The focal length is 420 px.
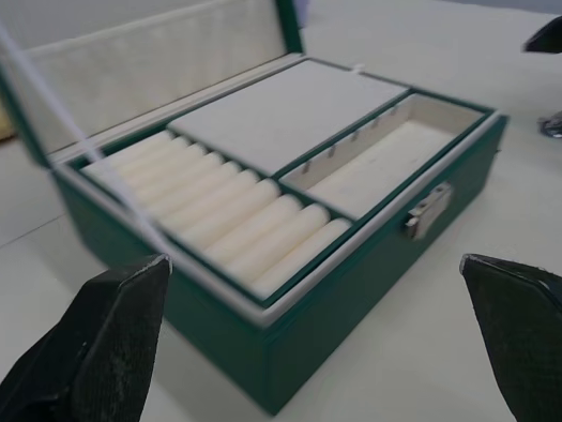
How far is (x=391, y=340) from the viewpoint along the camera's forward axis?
8.18 inches

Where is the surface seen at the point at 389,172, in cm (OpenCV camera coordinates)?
(6.2, -2.2, 24.6)

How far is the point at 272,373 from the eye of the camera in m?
0.156

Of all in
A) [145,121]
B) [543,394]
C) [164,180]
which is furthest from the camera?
[145,121]

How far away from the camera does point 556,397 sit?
0.067 m

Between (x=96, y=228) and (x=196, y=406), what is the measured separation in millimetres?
106

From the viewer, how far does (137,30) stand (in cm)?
27.3

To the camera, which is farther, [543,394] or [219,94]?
[219,94]

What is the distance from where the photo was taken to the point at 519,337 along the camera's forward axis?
0.252ft

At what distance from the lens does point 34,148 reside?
23.0 centimetres

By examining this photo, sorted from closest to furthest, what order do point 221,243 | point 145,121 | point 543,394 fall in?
point 543,394 < point 221,243 < point 145,121

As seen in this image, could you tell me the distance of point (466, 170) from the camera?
0.802ft

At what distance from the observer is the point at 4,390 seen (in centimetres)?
5.5

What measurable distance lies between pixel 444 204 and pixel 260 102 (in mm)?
140

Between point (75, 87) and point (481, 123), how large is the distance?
24.4cm

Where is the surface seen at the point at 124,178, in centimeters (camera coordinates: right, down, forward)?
(-8.3, -1.7, 22.6)

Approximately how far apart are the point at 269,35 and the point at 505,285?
313 millimetres

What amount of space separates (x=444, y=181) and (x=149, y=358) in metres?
0.181

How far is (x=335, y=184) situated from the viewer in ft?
0.783

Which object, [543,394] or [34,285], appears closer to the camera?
[543,394]

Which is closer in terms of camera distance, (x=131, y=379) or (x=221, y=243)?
(x=131, y=379)

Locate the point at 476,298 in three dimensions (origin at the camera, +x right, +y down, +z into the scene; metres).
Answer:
(0.043, 0.019, 0.093)

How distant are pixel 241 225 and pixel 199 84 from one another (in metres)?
0.157
